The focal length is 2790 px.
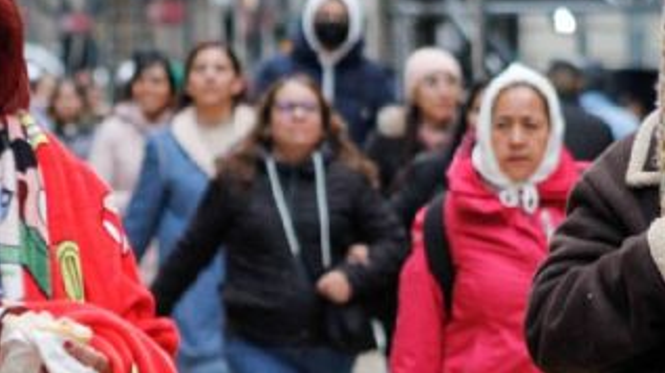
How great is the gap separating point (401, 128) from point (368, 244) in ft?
9.97

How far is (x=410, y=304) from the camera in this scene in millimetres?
8430

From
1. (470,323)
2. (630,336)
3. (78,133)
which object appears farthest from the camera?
(78,133)

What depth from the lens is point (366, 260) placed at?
10613 mm

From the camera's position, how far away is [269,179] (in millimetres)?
10756

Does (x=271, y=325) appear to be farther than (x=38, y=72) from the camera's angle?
No

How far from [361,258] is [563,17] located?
360 cm

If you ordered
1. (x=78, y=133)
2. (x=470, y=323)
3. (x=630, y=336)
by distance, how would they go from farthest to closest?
(x=78, y=133) > (x=470, y=323) > (x=630, y=336)

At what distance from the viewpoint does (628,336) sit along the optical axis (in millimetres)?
4590

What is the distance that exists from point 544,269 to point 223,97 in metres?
7.49

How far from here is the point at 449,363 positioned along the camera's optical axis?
832cm

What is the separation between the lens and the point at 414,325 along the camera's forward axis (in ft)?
27.5

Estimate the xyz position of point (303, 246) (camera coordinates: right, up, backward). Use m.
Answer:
(-0.11, -0.23, -10.70)

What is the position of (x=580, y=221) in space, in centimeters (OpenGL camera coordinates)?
(44, -6, -492)

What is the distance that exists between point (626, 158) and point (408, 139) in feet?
27.5

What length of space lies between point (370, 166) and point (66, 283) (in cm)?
589

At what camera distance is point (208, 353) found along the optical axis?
40.4 feet

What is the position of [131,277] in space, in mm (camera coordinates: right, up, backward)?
(-375, -170, -5195)

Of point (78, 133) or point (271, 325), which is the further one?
point (78, 133)

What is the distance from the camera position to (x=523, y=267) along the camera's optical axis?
328 inches

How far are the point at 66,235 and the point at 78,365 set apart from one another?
39 centimetres

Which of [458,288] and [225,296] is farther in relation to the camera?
[225,296]

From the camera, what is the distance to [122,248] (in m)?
5.22
